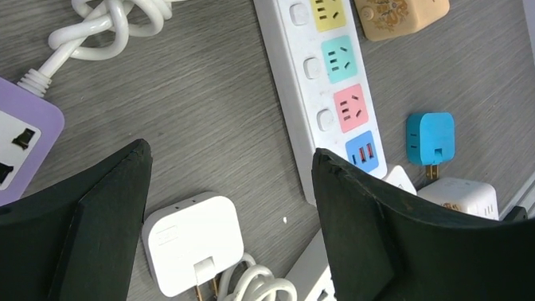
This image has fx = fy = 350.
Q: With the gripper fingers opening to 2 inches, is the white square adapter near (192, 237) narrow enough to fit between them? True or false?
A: False.
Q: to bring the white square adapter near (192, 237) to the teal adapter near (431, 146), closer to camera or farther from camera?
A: Farther.
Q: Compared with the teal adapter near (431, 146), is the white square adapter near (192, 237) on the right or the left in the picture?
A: Left.
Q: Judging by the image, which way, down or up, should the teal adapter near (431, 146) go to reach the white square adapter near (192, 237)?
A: Down.
